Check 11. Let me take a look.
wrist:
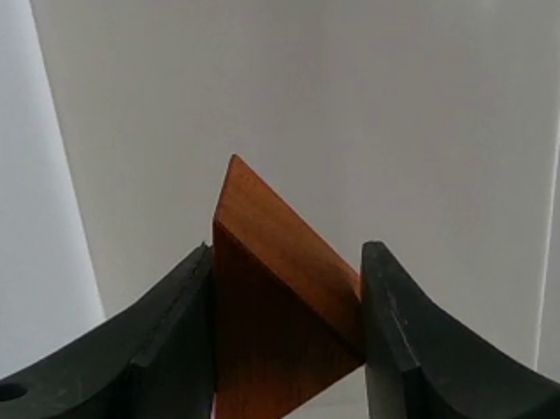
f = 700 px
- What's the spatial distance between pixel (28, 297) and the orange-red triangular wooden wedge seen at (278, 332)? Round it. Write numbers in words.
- fifty-two centimetres
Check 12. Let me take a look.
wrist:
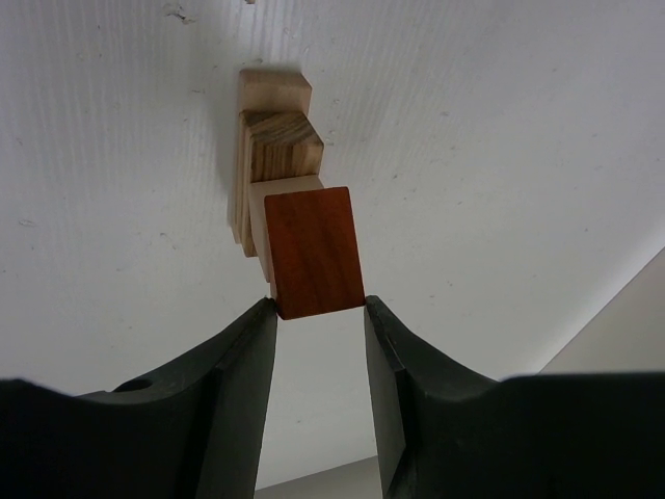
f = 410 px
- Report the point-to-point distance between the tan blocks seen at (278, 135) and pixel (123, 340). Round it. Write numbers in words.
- nineteen centimetres
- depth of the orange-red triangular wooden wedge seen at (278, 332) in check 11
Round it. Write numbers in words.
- thirteen centimetres
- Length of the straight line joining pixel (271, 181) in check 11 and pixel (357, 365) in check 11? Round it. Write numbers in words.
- sixty-five centimetres
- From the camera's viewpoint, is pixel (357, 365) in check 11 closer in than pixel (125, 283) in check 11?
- yes
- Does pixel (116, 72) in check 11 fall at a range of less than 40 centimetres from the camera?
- no
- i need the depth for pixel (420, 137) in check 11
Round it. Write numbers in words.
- seventy-six centimetres
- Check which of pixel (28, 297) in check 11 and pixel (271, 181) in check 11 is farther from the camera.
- pixel (271, 181) in check 11
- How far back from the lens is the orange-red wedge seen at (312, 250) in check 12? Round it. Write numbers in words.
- fourteen centimetres
